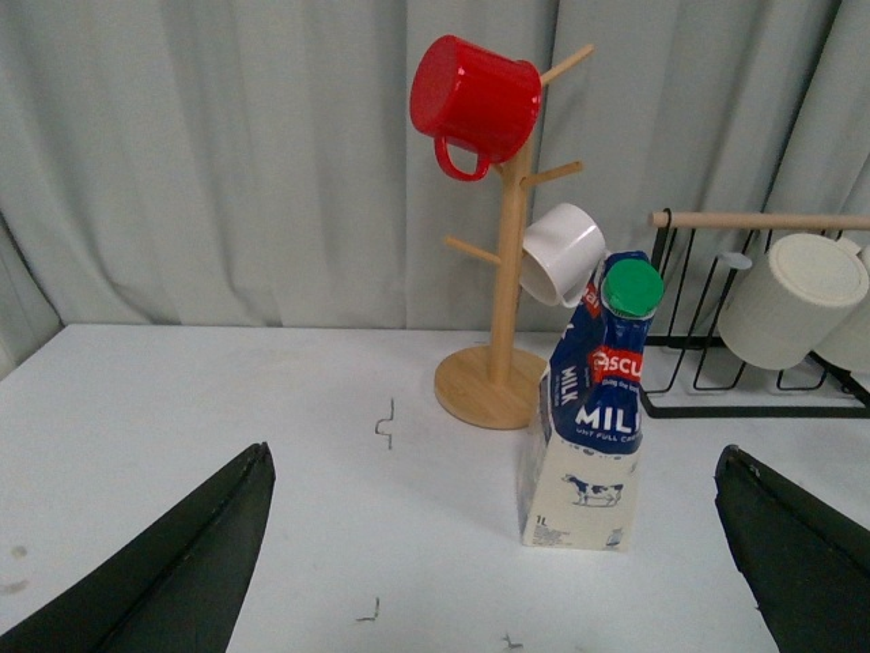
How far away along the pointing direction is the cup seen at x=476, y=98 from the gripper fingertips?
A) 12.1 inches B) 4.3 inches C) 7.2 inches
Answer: A
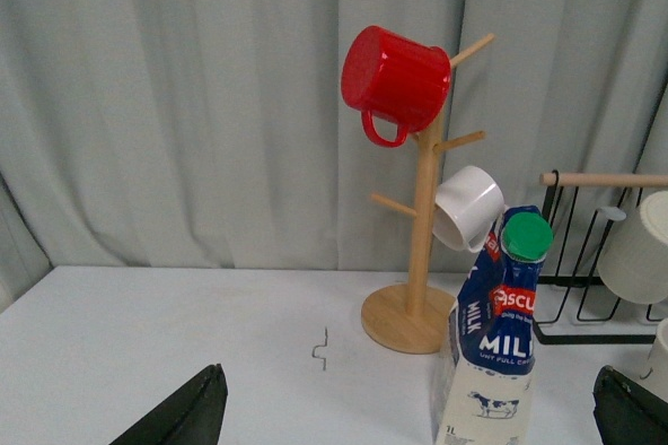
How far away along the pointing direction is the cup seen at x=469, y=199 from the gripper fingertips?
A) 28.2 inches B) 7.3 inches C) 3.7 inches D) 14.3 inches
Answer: D
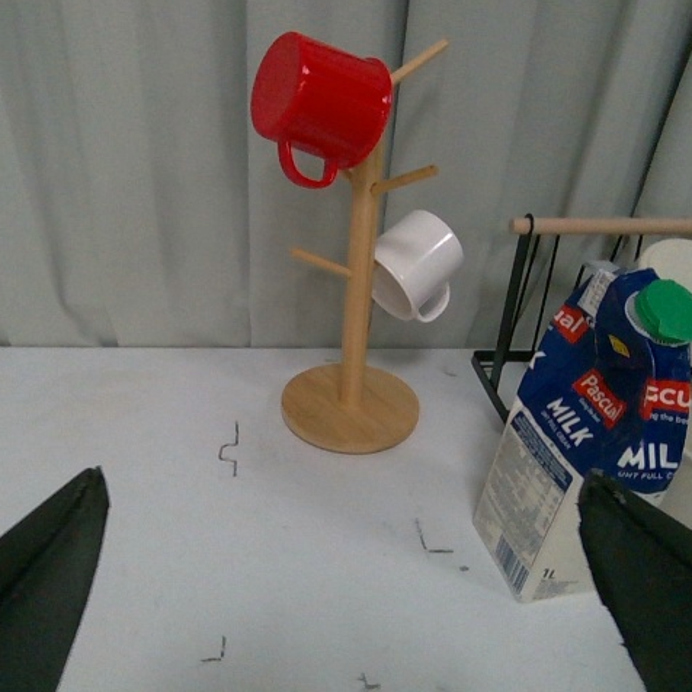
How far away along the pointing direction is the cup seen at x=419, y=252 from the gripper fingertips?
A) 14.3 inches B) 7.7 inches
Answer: A
